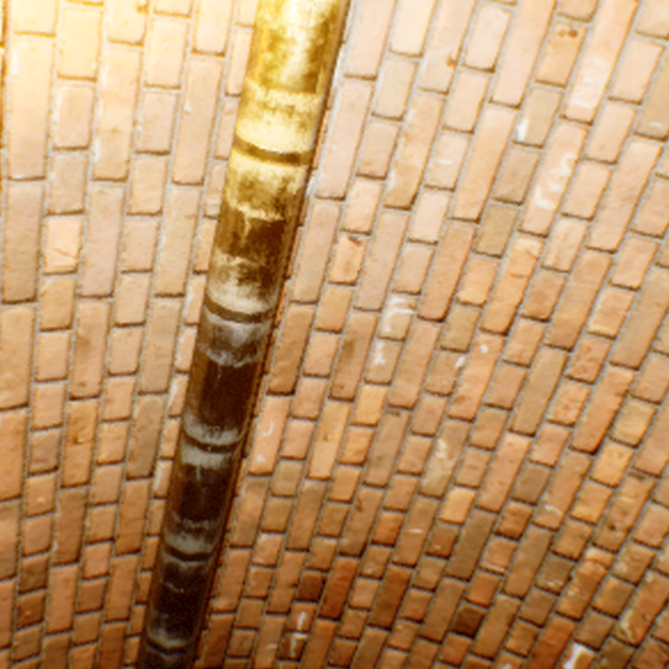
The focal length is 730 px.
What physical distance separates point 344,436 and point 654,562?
1.03 metres

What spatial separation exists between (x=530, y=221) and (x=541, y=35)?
1.56ft

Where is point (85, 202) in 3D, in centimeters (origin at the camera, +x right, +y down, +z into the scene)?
(-58, -31, 163)

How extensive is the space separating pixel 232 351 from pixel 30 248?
1.83 ft

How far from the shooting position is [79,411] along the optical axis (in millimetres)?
1953

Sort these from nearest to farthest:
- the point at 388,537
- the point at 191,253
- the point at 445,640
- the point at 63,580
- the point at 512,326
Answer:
1. the point at 191,253
2. the point at 512,326
3. the point at 63,580
4. the point at 388,537
5. the point at 445,640

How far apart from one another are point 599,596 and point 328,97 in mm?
1841

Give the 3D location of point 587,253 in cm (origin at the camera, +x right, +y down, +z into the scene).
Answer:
(67, -23, 201)

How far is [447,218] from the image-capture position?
76.7 inches

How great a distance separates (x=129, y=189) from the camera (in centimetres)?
166

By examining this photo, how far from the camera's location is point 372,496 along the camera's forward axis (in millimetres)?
2446

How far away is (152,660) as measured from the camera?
6.48 ft

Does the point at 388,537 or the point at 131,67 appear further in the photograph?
the point at 388,537

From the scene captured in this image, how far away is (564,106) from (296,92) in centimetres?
88

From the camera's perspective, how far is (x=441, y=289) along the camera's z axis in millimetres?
2059

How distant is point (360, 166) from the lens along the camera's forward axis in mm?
1829

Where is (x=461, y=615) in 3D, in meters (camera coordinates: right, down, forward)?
(0.42, 0.95, 2.70)

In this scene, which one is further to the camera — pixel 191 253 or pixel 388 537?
pixel 388 537

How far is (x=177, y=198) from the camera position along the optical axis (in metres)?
1.72

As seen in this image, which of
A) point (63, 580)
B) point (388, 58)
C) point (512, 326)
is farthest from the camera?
point (63, 580)

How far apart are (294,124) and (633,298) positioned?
4.00 feet

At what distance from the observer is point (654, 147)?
185 centimetres

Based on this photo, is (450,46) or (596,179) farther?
(596,179)
